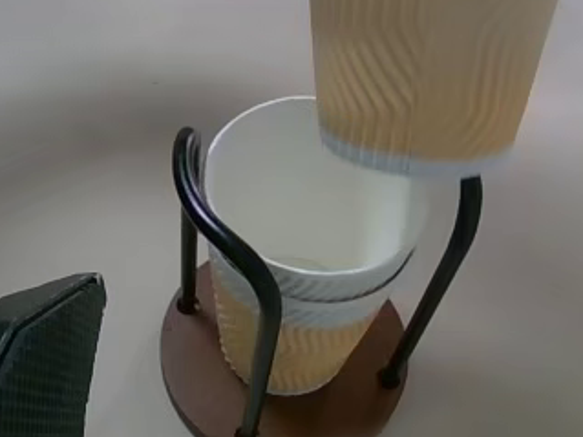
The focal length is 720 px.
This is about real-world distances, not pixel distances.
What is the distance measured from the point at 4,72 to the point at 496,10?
317 mm

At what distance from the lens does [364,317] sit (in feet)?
0.780

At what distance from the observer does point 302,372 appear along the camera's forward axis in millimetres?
266

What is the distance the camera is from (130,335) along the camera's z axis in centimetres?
30.4

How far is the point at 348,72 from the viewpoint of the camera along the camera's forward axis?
0.543 feet

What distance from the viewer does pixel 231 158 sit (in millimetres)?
224

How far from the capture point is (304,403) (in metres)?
0.287

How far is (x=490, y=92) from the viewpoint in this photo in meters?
0.162

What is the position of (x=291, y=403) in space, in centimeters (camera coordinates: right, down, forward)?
(0.0, 7.3, 28.6)

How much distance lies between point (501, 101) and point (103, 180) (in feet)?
0.772

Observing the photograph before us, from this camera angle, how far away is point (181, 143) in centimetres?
19.7

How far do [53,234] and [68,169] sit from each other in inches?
1.59

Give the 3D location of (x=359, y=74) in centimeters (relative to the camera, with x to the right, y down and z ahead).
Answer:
(1.5, -3.3, 16.4)

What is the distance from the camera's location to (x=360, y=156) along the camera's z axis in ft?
0.580

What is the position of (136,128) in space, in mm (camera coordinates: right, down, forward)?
(-81, -47, 377)
